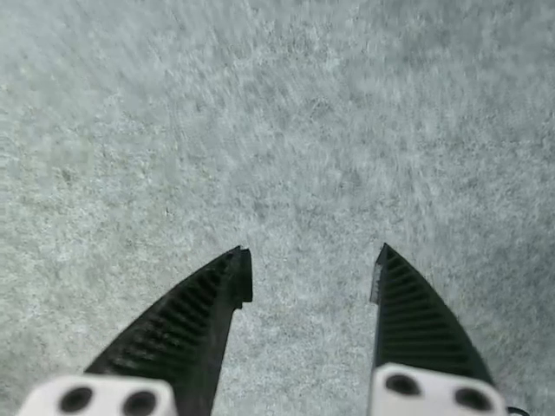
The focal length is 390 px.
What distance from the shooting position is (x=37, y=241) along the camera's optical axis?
263 millimetres

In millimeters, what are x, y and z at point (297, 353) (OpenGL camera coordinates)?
(17, -100, -262)

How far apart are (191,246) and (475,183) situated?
0.17 m

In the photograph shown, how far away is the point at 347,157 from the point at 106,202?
0.495 feet

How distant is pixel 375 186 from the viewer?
223 millimetres

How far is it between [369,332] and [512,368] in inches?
3.56

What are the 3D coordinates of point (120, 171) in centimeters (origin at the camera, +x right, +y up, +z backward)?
(-9.2, 1.9, -24.1)

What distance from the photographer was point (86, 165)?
243 mm

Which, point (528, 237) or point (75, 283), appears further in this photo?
point (75, 283)

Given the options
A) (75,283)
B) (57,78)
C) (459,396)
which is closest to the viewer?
(459,396)

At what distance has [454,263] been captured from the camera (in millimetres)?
230

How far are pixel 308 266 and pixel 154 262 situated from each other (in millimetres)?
99

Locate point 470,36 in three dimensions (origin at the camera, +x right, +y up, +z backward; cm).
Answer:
(9.8, 8.2, -19.6)

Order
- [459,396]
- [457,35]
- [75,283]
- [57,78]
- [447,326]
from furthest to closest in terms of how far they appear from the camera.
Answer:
[75,283] → [57,78] → [457,35] → [447,326] → [459,396]

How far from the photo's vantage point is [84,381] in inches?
2.92

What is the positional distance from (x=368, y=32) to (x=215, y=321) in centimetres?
16.6

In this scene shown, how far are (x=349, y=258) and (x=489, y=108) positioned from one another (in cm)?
11.0

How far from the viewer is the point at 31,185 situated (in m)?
0.25

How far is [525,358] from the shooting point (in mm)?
241

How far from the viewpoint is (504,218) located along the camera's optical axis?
0.719 feet

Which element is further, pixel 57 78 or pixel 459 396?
pixel 57 78

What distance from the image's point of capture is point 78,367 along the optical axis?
29.0cm

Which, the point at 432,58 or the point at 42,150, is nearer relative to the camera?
the point at 432,58
